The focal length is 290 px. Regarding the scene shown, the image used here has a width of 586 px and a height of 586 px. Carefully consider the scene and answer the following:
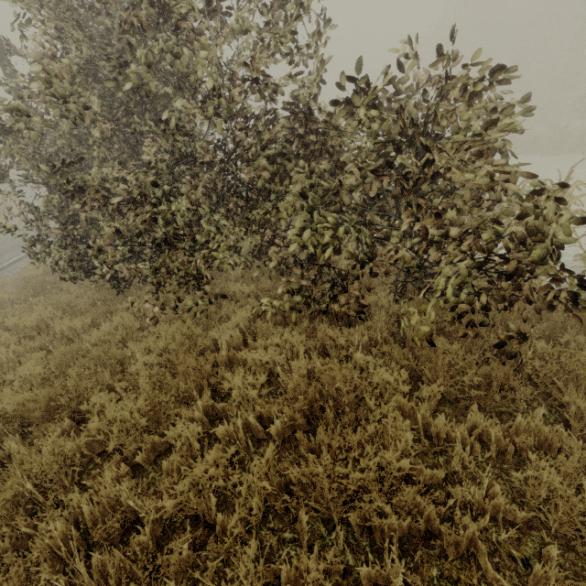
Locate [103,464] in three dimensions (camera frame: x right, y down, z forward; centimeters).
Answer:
(-216, 195, 334)

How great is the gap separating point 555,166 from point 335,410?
23030mm

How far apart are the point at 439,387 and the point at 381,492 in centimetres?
127

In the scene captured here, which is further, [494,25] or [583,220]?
[494,25]

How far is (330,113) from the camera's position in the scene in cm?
405

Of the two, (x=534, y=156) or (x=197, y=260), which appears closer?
(x=197, y=260)

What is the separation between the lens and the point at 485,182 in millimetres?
2482

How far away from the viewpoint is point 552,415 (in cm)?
304

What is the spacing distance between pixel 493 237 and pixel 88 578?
4.85 m

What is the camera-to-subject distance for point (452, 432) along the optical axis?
2908 millimetres

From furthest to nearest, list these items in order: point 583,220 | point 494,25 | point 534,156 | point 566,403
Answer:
point 494,25 → point 534,156 → point 566,403 → point 583,220

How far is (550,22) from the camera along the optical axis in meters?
26.0

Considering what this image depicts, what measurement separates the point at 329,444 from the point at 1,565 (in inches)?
118

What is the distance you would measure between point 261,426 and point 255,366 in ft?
2.94

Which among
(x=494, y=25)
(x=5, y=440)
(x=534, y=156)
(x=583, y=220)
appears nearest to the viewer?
(x=583, y=220)

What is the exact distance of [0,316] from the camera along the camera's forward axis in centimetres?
746

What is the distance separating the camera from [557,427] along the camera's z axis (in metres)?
2.73

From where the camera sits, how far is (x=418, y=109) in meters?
3.78

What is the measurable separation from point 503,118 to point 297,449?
4380 millimetres

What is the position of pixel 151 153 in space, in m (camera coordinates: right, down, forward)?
(-1.96, -1.93, 4.06)

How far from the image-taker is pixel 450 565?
2115 mm

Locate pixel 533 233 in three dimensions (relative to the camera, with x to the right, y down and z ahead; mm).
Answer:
(2211, -543, 2695)

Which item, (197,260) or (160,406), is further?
(197,260)
